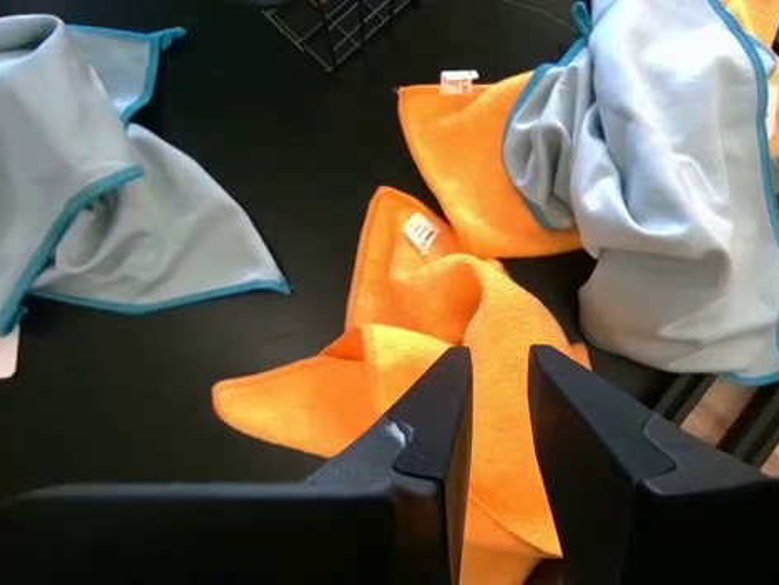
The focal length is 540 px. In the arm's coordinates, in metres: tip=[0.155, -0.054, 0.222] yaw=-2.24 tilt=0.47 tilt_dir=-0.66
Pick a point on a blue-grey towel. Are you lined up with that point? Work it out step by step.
Blue-grey towel: pixel (680, 186)
Going straight down, the gripper lands at: (480, 353)
Error right in the image: about 0.094 m
Error up in the image: about 0.083 m
Image right, in the arm's axes = (cos(yaw), sin(yaw)) = (cos(-2.24), sin(-2.24)) = (-0.620, -0.784)
Image up, in the arm's axes = (-sin(yaw), cos(yaw)) = (0.784, -0.620)
Move = error right * image right + error up * image up = 0.094 * (-0.620, -0.784) + 0.083 * (0.784, -0.620) = (0.007, -0.125) m
Goal = tip + move = (0.155, -0.054) + (0.007, -0.125) = (0.162, -0.179) m
Distance to move = sqrt(0.007^2 + (-0.125)^2) = 0.125 m
Lined up (within 0.02 m)? 0.125 >= 0.02, so no
